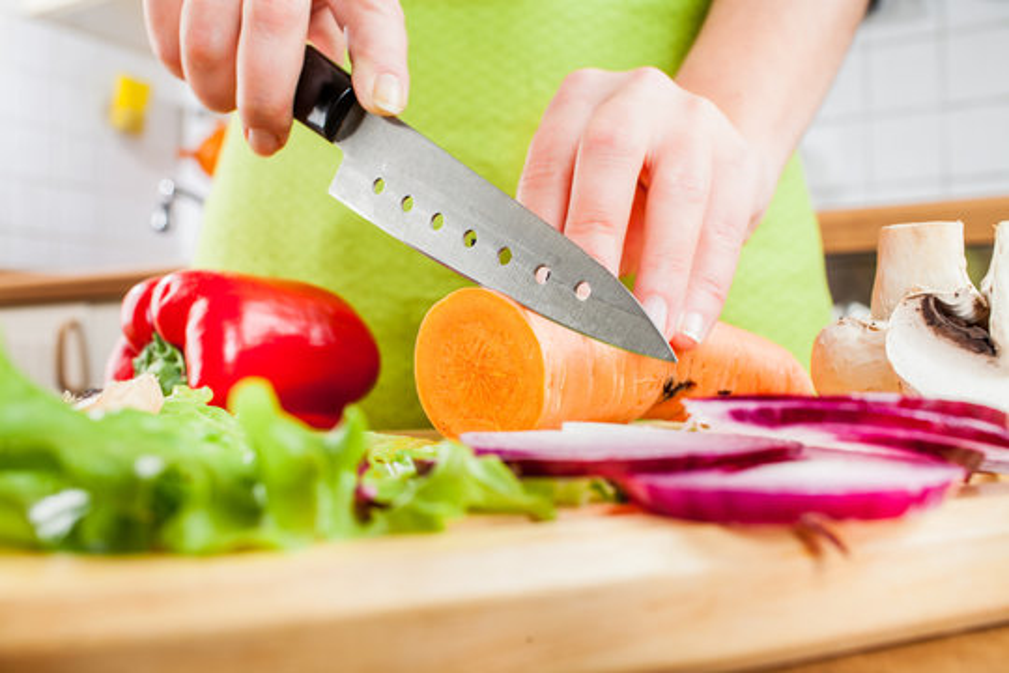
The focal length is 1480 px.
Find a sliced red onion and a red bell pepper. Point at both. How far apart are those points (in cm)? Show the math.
Sliced red onion: pixel (795, 490), depth ≈ 32.0 cm
Red bell pepper: pixel (247, 341), depth ≈ 56.0 cm
Gap across the image ≈ 16.3 cm
Depth gap = 56.0 − 32.0 = 24.0 cm
Straight-line distance = √(gap across the image² + depth gap²) = √(16.3² + 24.0²) = 29.0 cm
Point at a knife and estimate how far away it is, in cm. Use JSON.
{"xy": [466, 217], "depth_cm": 44.6}
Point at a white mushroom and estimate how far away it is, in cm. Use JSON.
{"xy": [957, 339], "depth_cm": 42.6}
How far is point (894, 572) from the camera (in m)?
0.323
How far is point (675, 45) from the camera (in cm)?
60.8
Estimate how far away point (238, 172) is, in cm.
63.8
